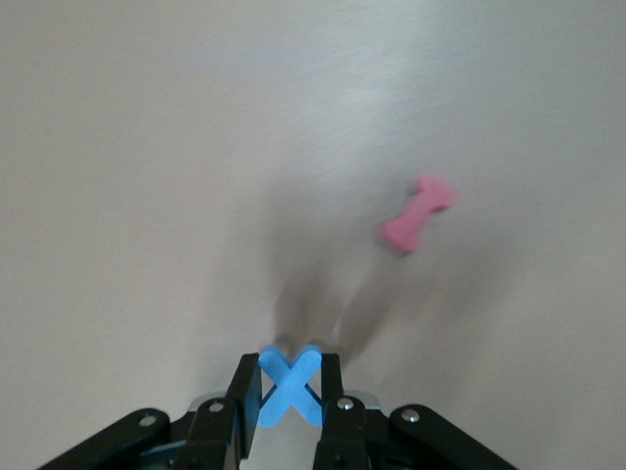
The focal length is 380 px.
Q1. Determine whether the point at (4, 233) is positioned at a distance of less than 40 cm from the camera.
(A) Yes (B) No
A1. (A)

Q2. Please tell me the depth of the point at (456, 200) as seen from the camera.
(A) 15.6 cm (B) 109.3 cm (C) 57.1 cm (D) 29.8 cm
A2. (A)

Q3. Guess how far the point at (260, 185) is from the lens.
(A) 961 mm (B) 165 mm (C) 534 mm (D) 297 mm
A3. (B)

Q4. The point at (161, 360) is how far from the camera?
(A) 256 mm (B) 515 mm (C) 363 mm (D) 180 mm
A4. (D)

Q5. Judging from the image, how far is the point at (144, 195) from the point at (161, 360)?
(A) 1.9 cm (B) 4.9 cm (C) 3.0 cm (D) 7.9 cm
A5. (D)

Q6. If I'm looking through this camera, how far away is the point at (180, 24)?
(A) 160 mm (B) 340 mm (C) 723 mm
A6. (A)

